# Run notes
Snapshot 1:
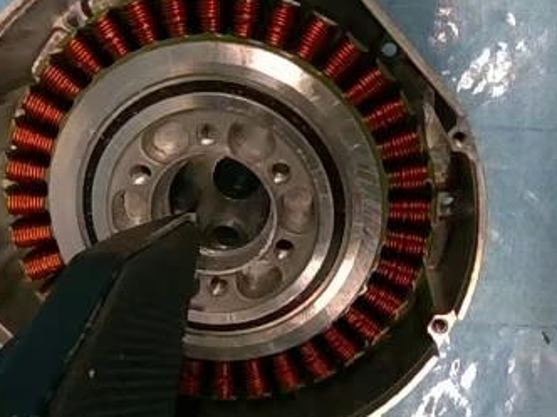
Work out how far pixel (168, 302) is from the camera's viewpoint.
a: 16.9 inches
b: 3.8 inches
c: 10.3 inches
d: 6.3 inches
b

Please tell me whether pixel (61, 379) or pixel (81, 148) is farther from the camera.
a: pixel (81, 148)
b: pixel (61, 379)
a

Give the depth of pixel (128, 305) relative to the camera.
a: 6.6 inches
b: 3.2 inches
b

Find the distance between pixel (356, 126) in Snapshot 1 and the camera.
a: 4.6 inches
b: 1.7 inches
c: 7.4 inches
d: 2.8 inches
a

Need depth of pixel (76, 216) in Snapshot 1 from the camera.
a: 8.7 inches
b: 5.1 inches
b

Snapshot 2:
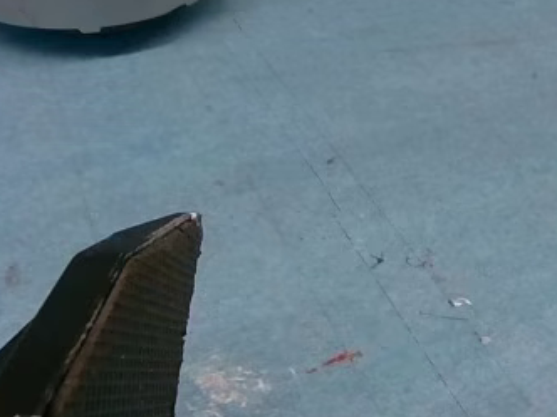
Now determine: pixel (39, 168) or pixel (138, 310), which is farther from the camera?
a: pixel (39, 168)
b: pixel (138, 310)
a

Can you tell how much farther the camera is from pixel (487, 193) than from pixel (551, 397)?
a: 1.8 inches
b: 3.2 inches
a

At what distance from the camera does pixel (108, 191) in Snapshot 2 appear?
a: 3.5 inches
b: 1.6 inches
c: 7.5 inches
c

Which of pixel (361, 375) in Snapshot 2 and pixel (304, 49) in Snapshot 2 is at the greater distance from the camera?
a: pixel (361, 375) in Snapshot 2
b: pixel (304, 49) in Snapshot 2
b

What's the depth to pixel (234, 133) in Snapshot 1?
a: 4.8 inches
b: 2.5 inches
a

